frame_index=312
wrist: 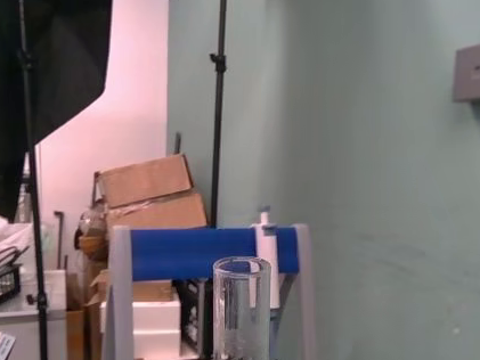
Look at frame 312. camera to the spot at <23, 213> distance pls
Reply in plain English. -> Estimated at 172.1 centimeters.
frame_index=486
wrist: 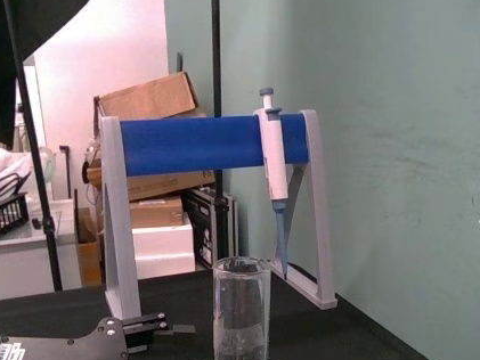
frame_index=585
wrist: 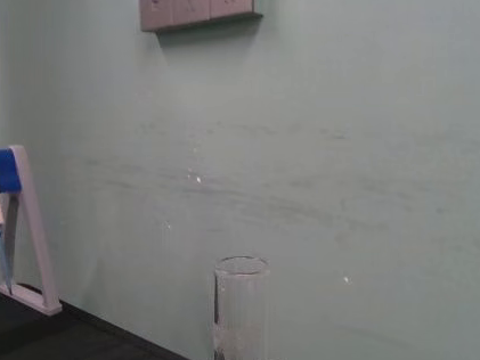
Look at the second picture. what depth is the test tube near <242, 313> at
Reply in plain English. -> Estimated at 13.8 centimeters.
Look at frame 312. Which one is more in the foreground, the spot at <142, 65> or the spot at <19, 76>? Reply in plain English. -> Going with the spot at <19, 76>.
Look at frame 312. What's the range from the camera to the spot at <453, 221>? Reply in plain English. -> The spot at <453, 221> sits about 82.4 centimeters away.
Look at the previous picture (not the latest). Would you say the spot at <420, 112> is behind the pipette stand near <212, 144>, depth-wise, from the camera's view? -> yes
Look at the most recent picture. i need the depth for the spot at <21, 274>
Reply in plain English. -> Roughly 136.4 centimeters from the viewpoint.
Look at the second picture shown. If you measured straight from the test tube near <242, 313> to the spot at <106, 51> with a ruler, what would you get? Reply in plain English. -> Roughly 263.5 centimeters in a straight line.
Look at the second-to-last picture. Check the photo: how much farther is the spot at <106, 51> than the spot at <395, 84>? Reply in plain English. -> 161.1 centimeters, approximately.
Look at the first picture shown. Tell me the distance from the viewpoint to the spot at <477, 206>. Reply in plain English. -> Around 78.1 centimeters.
